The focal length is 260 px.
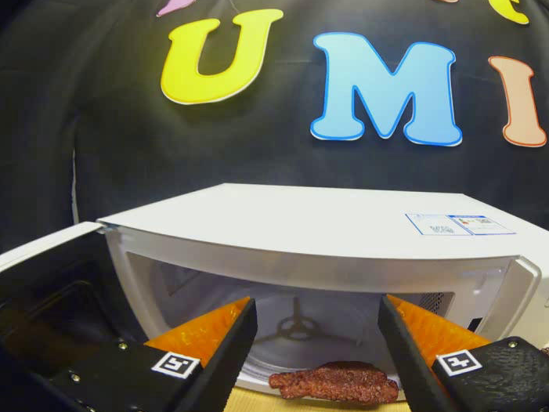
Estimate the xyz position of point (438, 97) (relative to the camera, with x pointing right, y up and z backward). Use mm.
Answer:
(347, 276, -426)

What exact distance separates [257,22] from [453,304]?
28.05 inches

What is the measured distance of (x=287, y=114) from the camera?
0.51 meters

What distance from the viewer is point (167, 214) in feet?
0.66

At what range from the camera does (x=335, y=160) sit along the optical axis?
0.50 metres

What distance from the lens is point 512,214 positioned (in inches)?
15.47

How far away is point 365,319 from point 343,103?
1.521ft

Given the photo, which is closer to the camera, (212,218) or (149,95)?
(212,218)

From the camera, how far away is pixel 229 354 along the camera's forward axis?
0.10 m

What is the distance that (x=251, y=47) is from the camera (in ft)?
1.60

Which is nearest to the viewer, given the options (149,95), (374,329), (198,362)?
(198,362)

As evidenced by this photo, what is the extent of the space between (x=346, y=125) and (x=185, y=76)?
0.41 meters

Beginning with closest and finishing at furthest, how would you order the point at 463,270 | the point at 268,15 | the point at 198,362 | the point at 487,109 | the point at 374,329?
the point at 198,362 < the point at 463,270 < the point at 374,329 < the point at 487,109 < the point at 268,15

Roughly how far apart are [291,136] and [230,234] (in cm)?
40.8

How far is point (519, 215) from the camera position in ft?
1.26

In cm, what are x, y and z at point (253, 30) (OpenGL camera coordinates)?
(-7.7, 48.6, -48.3)

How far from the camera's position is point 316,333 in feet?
0.95

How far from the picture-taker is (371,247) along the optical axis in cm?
12.9

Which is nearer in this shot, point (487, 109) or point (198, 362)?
point (198, 362)

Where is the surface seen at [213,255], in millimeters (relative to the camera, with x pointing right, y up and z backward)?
(-36, -33, -144)

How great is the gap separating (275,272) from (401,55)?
1.934 ft

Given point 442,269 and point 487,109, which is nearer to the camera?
point 442,269

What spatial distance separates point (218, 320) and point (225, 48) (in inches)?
25.09
